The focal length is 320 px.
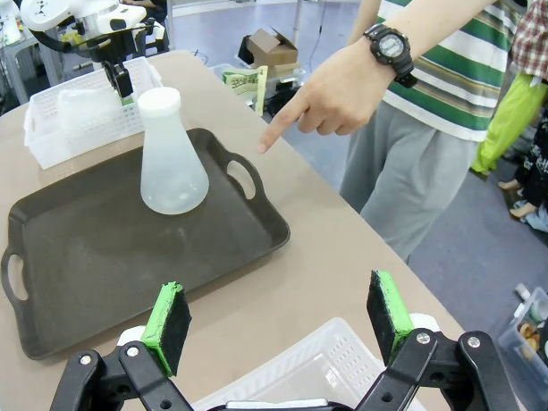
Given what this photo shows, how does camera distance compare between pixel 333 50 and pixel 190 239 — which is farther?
pixel 333 50

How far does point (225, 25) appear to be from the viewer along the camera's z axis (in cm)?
326.2

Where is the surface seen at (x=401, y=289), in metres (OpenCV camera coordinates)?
(0.175, 0.114, 0.410)

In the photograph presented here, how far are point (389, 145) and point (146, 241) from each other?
561mm

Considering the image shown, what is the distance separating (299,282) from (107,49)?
1.657 feet

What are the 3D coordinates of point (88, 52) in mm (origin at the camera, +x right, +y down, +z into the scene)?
(-332, -277, 471)

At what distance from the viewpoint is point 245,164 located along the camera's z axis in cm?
49.4

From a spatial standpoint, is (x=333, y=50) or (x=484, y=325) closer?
(x=484, y=325)

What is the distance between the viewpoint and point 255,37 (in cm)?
225.3

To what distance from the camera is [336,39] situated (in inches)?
123.18

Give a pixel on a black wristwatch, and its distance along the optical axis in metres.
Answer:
(387, 47), 0.311 metres

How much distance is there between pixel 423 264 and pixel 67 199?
4.892ft

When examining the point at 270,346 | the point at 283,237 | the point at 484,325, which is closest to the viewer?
the point at 270,346

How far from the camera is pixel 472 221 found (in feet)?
5.440

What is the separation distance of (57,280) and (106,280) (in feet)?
0.264

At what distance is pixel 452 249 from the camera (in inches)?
59.74

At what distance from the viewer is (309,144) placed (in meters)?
1.997

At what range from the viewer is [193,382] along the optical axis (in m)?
0.316
